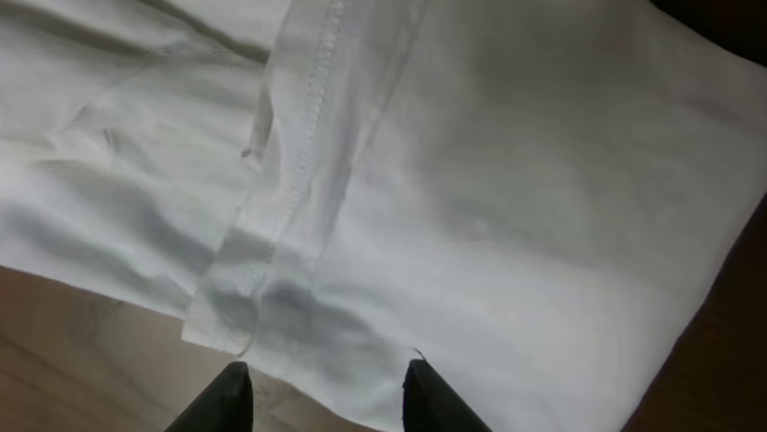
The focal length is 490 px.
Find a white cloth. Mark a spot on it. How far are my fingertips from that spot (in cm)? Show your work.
Where the fingertips would meet: pixel (325, 400), depth ~ 9.5 cm
White cloth: pixel (529, 149), depth ~ 20.2 cm
Forward = object depth - fingertip depth = 20.2 - 9.5 = 10.7 cm
Right of the fingertips ~ 8.5 cm
Down from the fingertips ~ -6.5 cm
Total distance = sqrt(forward**2 + right**2 + down**2) = sqrt(10.7**2 + 8.5**2 + (-6.5)**2) = 15.1 cm
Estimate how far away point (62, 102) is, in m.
0.18
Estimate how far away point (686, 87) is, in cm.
19.2
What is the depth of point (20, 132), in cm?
19.9
